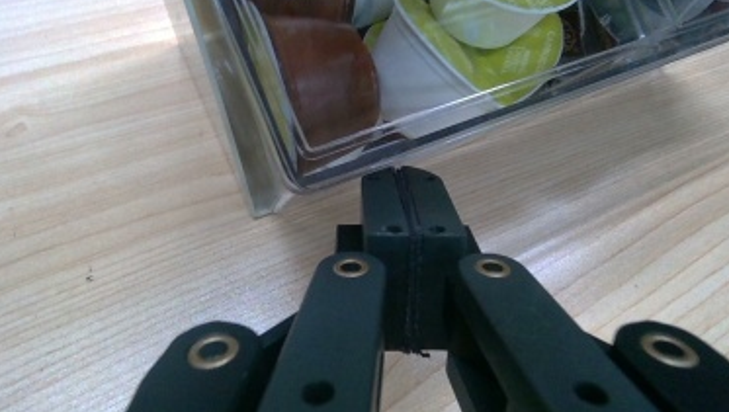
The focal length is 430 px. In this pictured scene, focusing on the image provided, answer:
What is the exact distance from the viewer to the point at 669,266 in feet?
0.601

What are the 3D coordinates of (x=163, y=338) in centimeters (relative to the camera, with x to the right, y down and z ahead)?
(-7.2, 4.8, 15.2)

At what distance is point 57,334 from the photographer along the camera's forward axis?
150 millimetres

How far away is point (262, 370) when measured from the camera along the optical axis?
0.064m

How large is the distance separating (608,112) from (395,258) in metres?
0.203

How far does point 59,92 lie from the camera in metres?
0.210

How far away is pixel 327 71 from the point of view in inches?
4.44

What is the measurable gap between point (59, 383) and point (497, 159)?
19.9cm

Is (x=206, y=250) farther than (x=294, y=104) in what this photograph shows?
Yes

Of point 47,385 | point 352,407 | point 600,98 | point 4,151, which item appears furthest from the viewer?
point 600,98

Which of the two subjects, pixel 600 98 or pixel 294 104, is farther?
pixel 600 98

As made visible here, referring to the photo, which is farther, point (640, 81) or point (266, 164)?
point (640, 81)

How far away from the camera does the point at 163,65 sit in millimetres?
225

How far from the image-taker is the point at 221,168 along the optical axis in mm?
193

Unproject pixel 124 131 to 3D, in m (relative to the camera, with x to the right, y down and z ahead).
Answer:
(-0.113, -0.035, 0.200)

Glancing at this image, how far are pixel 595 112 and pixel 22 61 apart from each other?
0.997ft

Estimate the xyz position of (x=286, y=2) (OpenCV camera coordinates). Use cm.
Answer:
(-2.4, -6.3, 13.2)

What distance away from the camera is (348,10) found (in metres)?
0.141

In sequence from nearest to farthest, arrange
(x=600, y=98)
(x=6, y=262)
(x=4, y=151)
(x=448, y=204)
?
(x=448, y=204), (x=6, y=262), (x=4, y=151), (x=600, y=98)

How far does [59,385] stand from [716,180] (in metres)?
0.299

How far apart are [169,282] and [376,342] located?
12.9 cm

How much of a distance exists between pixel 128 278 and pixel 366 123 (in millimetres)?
114

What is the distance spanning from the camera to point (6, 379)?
142 mm
